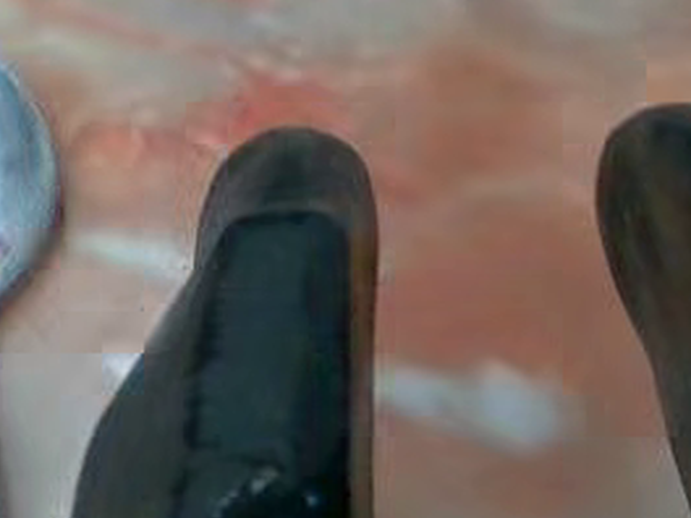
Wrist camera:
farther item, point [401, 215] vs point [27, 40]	Point [27, 40].
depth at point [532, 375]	17 centimeters.
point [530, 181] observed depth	20 centimeters.
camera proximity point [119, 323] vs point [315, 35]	Point [119, 323].
